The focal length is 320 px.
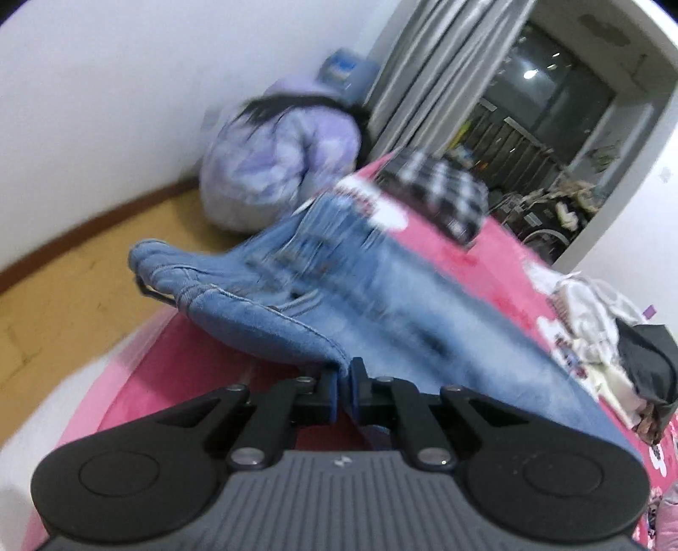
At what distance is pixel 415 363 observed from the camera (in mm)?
287

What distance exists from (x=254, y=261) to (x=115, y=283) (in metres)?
0.686

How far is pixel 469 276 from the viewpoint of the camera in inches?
21.08

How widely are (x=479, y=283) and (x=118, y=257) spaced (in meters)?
0.957

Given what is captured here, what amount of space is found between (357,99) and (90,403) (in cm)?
175.6

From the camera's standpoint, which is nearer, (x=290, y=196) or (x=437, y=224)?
(x=437, y=224)

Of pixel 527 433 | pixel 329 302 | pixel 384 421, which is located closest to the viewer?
pixel 527 433

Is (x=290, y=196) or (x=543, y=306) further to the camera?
(x=290, y=196)

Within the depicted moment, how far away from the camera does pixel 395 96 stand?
4.916 feet

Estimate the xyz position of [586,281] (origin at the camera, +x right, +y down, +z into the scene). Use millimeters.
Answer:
(720, -29, 733)

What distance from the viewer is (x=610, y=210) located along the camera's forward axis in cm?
145.8

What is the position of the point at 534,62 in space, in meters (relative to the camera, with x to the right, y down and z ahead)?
(2.012, -2.392, 2.210)

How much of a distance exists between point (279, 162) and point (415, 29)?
4.347ft

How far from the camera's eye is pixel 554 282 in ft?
2.499

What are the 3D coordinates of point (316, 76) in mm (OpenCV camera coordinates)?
(-132, -1109, 1370)

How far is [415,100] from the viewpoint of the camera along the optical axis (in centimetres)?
145.8

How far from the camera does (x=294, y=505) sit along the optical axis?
46mm

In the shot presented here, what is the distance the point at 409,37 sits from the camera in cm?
129.5

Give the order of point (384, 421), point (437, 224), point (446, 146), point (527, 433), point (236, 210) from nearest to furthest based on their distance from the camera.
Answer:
point (527, 433) → point (384, 421) → point (437, 224) → point (236, 210) → point (446, 146)

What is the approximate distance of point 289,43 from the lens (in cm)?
100.0

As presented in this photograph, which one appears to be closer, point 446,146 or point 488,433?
point 488,433

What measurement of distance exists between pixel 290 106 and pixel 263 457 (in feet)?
2.997

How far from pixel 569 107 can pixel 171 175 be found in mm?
3644
